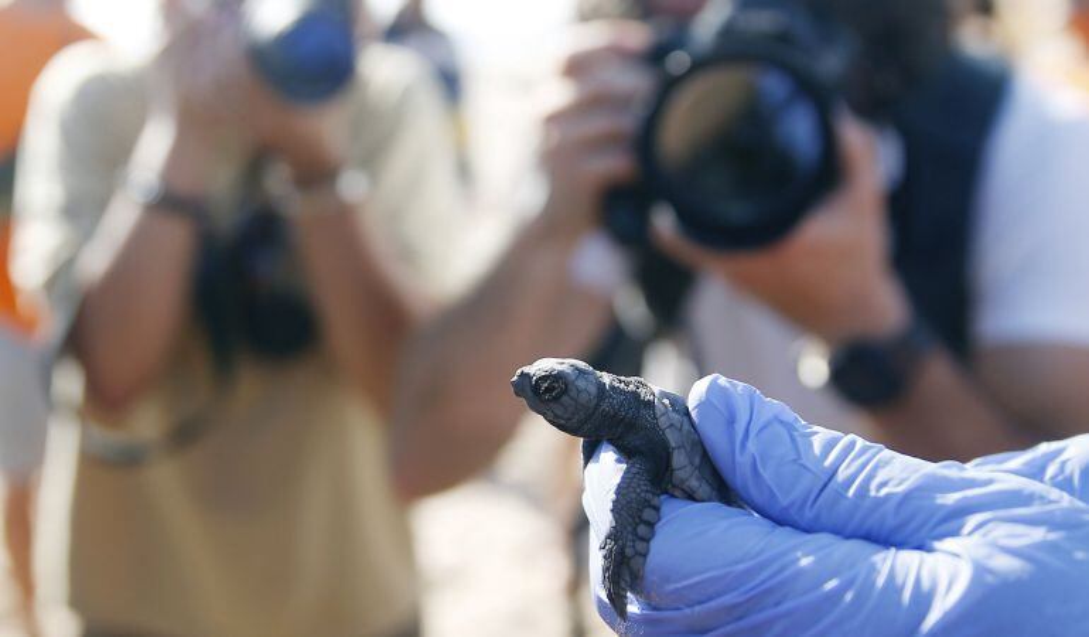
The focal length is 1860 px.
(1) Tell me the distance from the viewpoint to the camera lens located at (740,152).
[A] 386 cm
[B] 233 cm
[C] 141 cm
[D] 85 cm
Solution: [D]
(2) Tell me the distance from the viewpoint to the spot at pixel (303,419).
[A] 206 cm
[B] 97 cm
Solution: [B]
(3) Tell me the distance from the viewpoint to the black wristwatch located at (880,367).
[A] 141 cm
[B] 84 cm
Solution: [B]
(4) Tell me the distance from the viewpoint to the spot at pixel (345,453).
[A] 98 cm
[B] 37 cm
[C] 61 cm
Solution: [A]
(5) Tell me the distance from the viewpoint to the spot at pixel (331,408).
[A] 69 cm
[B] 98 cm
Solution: [B]
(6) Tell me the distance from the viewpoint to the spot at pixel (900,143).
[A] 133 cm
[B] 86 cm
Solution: [B]
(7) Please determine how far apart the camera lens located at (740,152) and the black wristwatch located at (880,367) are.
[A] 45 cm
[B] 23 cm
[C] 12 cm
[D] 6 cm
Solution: [C]
